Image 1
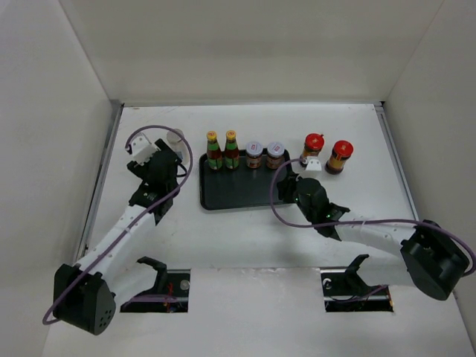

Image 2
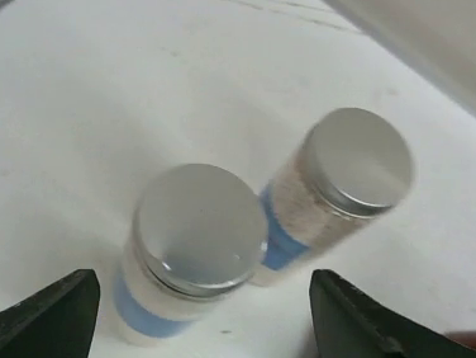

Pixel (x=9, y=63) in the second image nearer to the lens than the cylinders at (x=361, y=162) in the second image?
nope
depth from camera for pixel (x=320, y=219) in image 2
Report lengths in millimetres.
261mm
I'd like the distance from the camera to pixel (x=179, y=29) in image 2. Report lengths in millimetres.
453mm
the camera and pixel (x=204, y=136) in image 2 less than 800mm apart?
yep
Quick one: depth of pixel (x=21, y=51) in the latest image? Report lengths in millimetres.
393mm
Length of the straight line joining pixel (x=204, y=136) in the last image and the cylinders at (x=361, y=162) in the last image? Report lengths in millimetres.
184mm
